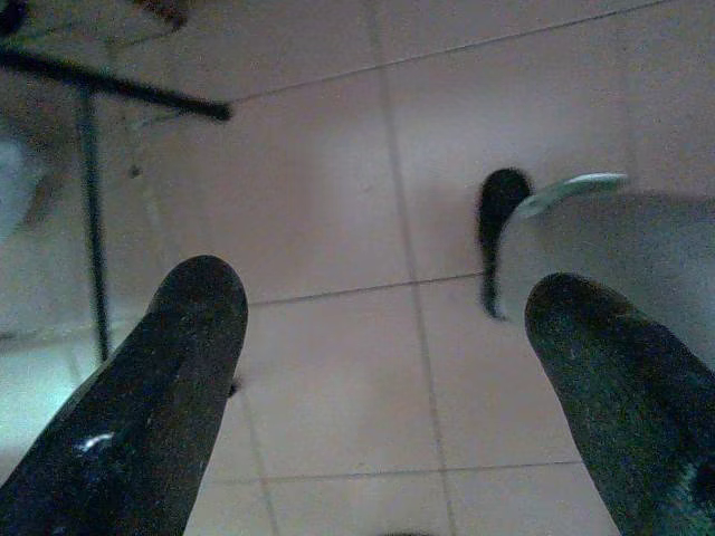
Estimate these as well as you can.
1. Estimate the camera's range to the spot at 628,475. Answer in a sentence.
The spot at 628,475 lies at roughly 6.9 cm from the camera.
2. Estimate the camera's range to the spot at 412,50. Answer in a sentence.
The spot at 412,50 lies at roughly 58.4 cm from the camera.
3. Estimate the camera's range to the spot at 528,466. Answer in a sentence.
The spot at 528,466 lies at roughly 65.8 cm from the camera.
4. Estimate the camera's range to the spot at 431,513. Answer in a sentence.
The spot at 431,513 lies at roughly 70.1 cm from the camera.
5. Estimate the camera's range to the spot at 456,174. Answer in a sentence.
The spot at 456,174 lies at roughly 60.1 cm from the camera.
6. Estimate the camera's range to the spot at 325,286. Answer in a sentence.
The spot at 325,286 lies at roughly 66.5 cm from the camera.
